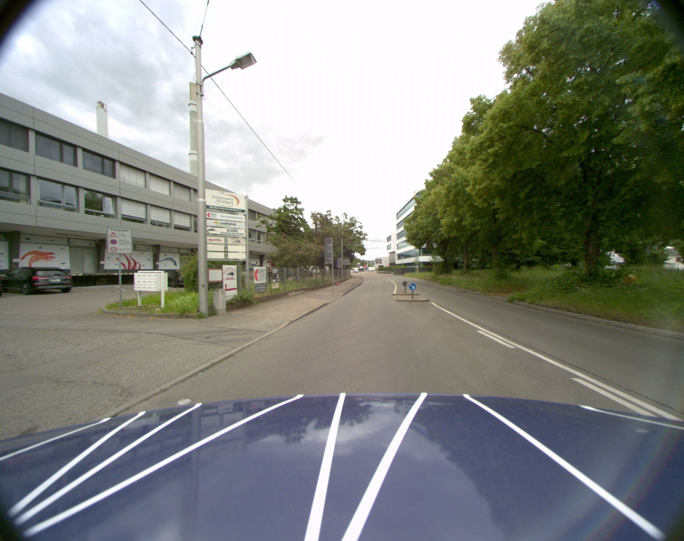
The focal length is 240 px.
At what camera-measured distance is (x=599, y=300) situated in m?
8.81

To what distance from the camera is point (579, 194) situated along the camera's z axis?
35.5 ft

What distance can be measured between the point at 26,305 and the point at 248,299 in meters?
10.8

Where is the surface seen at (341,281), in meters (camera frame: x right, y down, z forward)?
(-0.28, 1.20, 34.91)

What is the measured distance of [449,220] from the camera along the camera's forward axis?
19276mm

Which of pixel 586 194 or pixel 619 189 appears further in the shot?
pixel 586 194

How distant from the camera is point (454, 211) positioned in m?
19.5

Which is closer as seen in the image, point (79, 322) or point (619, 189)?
point (79, 322)

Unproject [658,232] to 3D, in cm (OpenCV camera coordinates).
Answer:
(1553, -200, 1185)

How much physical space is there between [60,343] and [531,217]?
19189 mm

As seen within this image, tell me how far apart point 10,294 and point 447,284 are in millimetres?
34486

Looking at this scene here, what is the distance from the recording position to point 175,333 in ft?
21.7

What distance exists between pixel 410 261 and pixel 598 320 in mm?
64588

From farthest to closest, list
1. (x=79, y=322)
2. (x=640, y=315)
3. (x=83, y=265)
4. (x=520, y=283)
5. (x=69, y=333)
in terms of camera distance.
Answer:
(x=83, y=265) → (x=520, y=283) → (x=79, y=322) → (x=640, y=315) → (x=69, y=333)

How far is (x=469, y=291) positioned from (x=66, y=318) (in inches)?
904

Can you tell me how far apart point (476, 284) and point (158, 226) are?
31.7 meters

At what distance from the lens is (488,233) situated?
16899 mm

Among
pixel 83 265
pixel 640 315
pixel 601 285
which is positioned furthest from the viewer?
pixel 83 265

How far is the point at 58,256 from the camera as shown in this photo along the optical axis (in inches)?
768

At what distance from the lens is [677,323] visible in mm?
6360

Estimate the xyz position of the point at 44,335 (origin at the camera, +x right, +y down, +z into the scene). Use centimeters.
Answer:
(-781, 163, 629)

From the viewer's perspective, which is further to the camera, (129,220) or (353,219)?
(353,219)

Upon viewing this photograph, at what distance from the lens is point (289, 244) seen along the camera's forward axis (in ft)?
67.5
